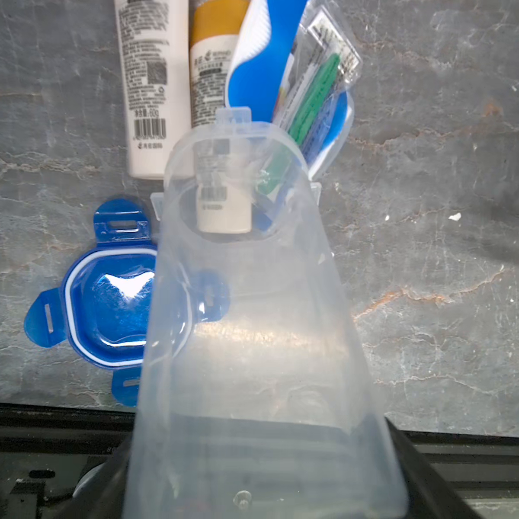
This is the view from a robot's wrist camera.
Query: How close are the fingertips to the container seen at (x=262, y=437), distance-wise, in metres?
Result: 0.043
